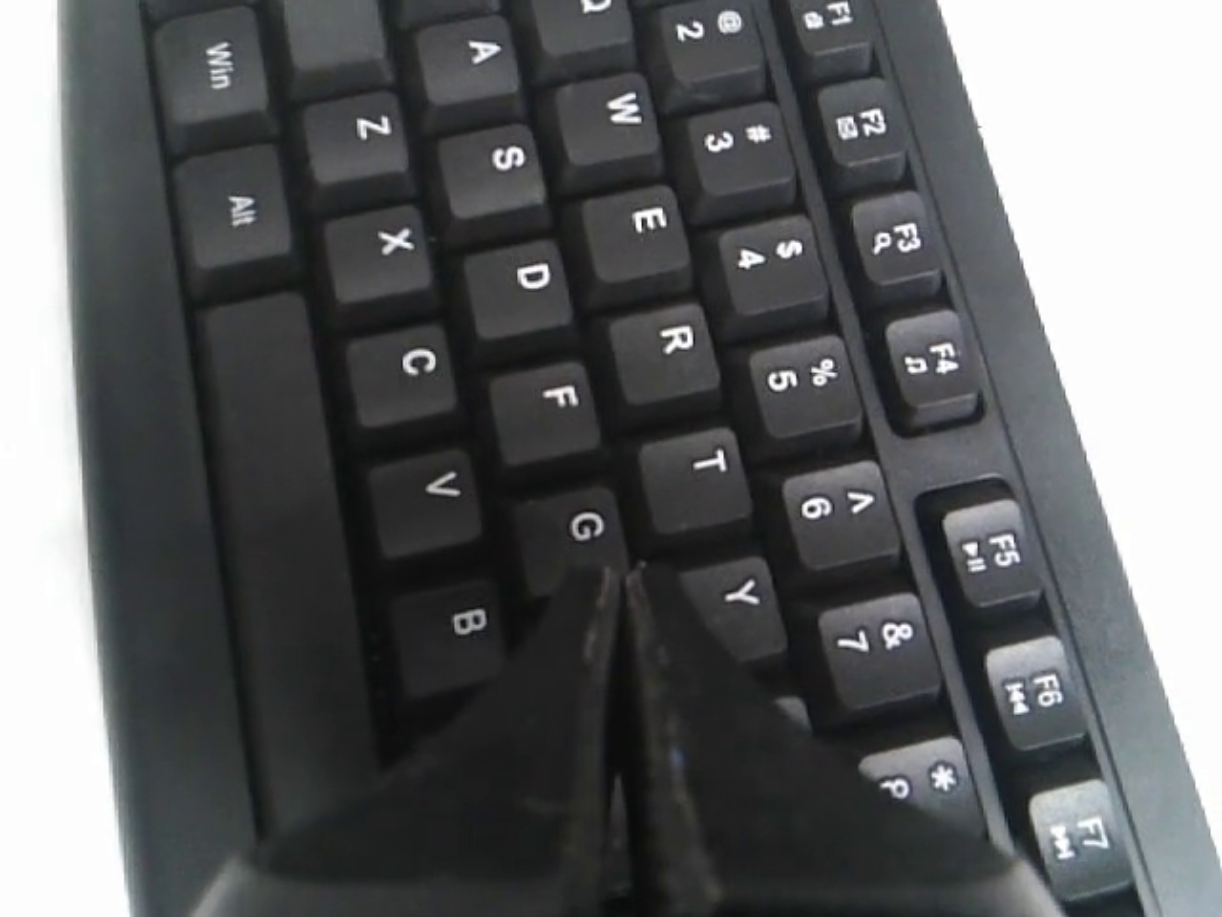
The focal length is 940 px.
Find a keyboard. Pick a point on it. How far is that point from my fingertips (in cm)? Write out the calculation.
Where the fingertips would meet: at (622, 685), depth ≈ 12.0 cm
Keyboard: at (472, 300), depth ≈ 13.7 cm
Forward = object depth − fingertip depth = 13.7 − 12.0 = 1.7 cm
Right of the fingertips ≈ -2.2 cm
Down from the fingertips ≈ -5.1 cm
Distance = √(forward² + right² + down²) = √(1.7² + (-2.2)² + (-5.1)²) = 5.8 cm
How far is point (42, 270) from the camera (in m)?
0.156
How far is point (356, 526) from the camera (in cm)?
13.2
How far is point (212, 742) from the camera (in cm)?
12.8
